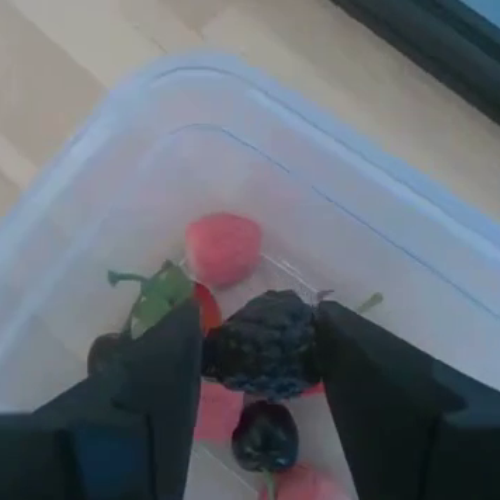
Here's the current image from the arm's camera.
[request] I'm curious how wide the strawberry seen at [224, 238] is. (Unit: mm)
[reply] 29 millimetres
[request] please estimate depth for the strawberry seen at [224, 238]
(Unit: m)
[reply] 0.173 metres
